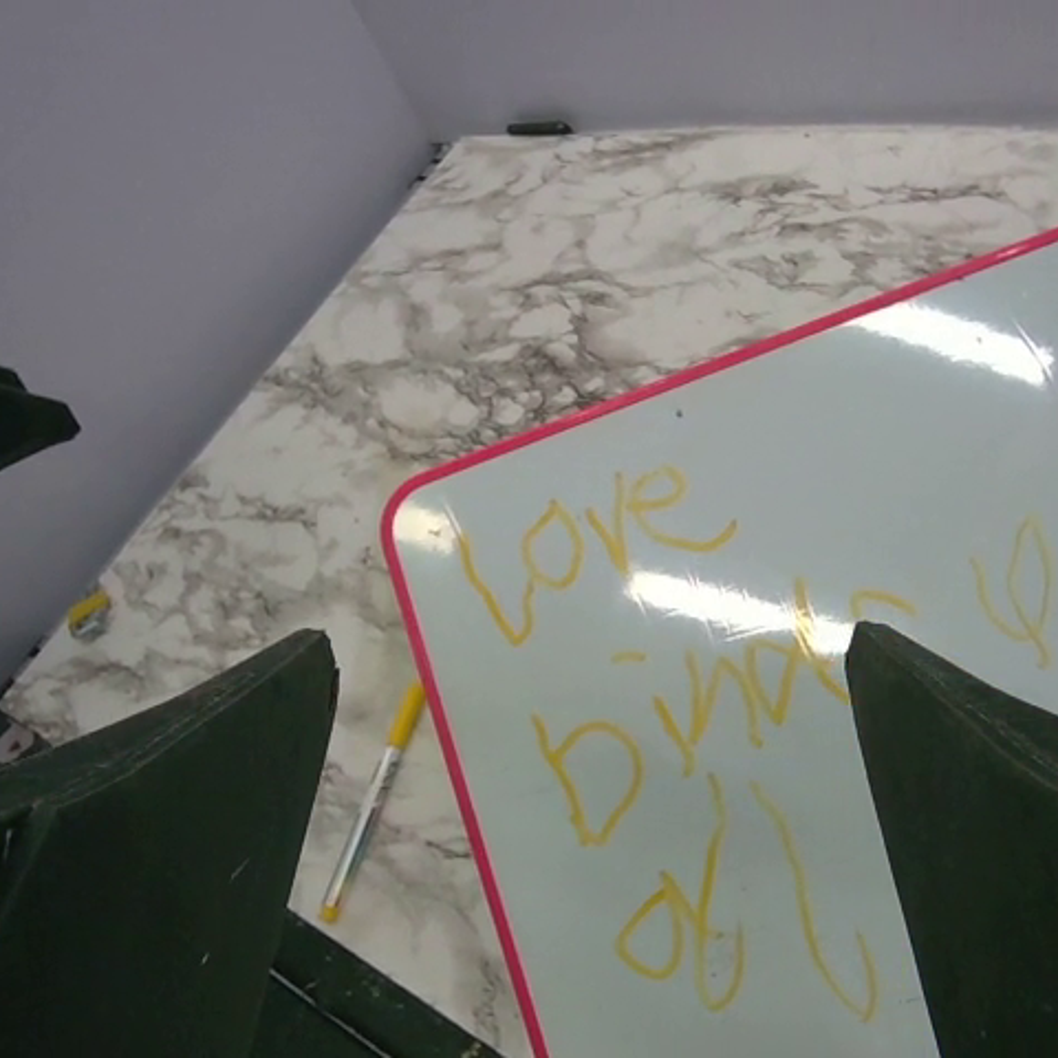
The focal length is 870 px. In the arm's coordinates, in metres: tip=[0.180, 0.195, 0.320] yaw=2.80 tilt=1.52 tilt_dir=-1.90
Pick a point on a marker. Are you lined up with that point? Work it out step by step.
Marker: at (362, 821)
Spot straight below the gripper: (814, 944)
Offset right in the picture ~ -0.259 m
Offset up in the picture ~ 0.099 m
Picture right, in the arm's axes = (cos(yaw), sin(yaw)) = (cos(2.80), sin(2.80)) = (-0.942, 0.335)
Picture up, in the arm's axes = (-sin(yaw), cos(yaw)) = (-0.335, -0.942)
Move = offset right * picture right + offset up * picture up = -0.259 * (-0.942, 0.335) + 0.099 * (-0.335, -0.942) = (0.211, -0.180) m
Goal = tip + move = (0.180, 0.195) + (0.211, -0.180) = (0.391, 0.015) m
Length of the move = sqrt(0.211**2 + (-0.180)**2) = 0.277 m
Lined up (within 0.02 m)? 0.277 >= 0.02, so no
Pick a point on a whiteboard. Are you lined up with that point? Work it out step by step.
Whiteboard: at (1039, 461)
Spot straight below the gripper: (814, 944)
Offset right in the picture ~ 0.123 m
Offset up in the picture ~ 0.156 m
Picture right, in the arm's axes = (cos(yaw), sin(yaw)) = (cos(2.80), sin(2.80)) = (-0.942, 0.335)
Picture up, in the arm's axes = (-sin(yaw), cos(yaw)) = (-0.335, -0.942)
Move = offset right * picture right + offset up * picture up = 0.123 * (-0.942, 0.335) + 0.156 * (-0.335, -0.942) = (-0.168, -0.106) m
Goal = tip + move = (0.180, 0.195) + (-0.168, -0.106) = (0.012, 0.089) m
Length of the move = sqrt((-0.168)**2 + (-0.106)**2) = 0.199 m
Lined up (within 0.02 m)? 0.199 >= 0.02, so no
